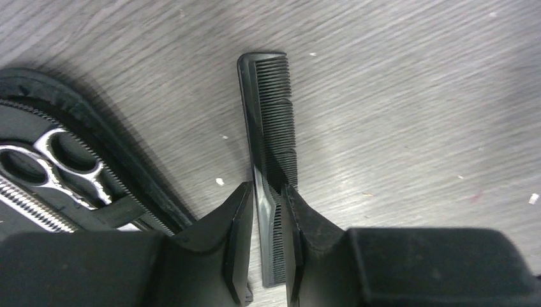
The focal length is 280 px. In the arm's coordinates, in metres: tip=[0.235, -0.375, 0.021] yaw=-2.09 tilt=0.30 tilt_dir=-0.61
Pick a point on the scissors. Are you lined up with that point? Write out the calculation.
Scissors: at (40, 153)
Spot straight below the gripper: (264, 181)
Offset right in the image ≈ -0.105 m
Offset up in the image ≈ 0.026 m
Image right, in the arm's axes = (cos(yaw), sin(yaw)) = (cos(-2.09), sin(-2.09)) = (-0.496, -0.868)
Image up, in the arm's axes = (-sin(yaw), cos(yaw)) = (0.868, -0.496)
Move = offset right × image right + offset up × image up = -0.105 × (-0.496, -0.868) + 0.026 × (0.868, -0.496) = (0.075, 0.078) m
Goal = tip + move = (0.235, -0.375) + (0.075, 0.078) = (0.310, -0.297) m
Distance to move = √(0.075² + 0.078²) = 0.108 m
Lined up (within 0.02 m)? 0.108 ≥ 0.02, so no
